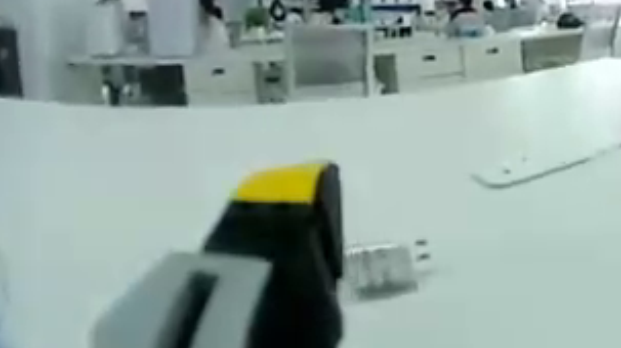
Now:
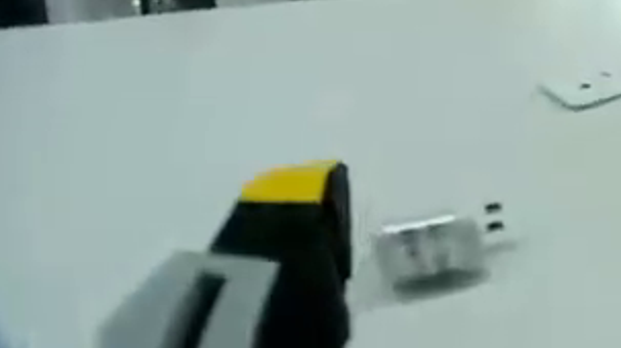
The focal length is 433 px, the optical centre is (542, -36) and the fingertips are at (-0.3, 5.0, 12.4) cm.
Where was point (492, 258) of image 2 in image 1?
[422, 280]
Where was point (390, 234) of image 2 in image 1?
[351, 254]
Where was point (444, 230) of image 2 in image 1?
[385, 253]
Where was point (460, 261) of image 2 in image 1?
[397, 276]
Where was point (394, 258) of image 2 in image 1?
[355, 271]
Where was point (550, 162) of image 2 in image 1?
[472, 222]
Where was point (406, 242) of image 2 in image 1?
[362, 260]
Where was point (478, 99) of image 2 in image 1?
[424, 182]
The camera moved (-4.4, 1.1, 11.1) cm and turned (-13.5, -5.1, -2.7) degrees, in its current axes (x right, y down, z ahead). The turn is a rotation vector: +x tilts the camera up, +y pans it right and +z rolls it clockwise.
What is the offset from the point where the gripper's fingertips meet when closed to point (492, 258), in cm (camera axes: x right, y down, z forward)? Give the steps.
In image 1: (422, 280)
Lens distortion: too large to triangulate
Estimated depth ≈ 17.0 cm
Right of the camera ≈ -2.4 cm
Down from the camera ≈ 14.1 cm
Offset = (right, down, depth) − fingertips = (-2.4, 14.1, 17.0) − (-0.3, 5.0, 12.4) = (-2.1, 9.1, 4.6) cm
Between the fingers? no
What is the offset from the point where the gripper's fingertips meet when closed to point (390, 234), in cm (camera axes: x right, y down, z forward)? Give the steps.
In image 1: (351, 254)
Lens distortion: too large to triangulate
Estimated depth ≈ 14.5 cm
Right of the camera ≈ -6.3 cm
Down from the camera ≈ 11.2 cm
Offset = (right, down, depth) − fingertips = (-6.3, 11.2, 14.5) − (-0.3, 5.0, 12.4) = (-6.0, 6.2, 2.1) cm
Between the fingers? no
